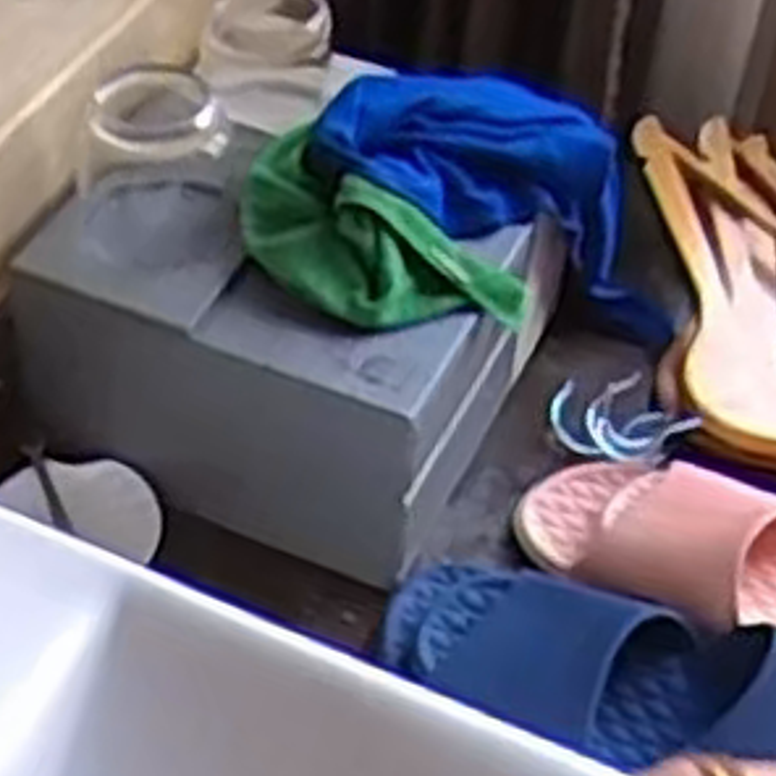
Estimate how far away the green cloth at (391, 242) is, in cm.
83.1
